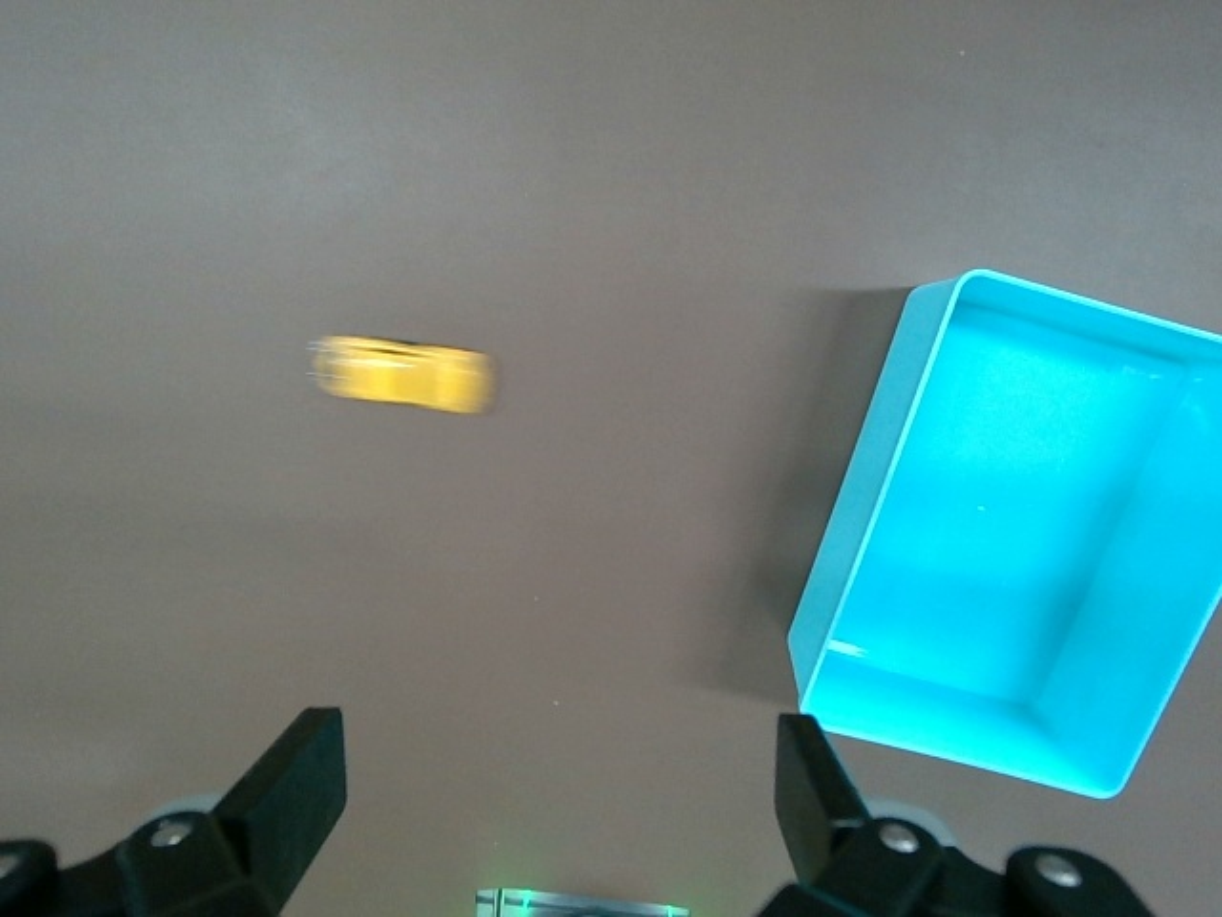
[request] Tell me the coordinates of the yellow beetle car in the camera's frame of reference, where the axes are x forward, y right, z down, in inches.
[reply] 22.0, -5.4, -2.5
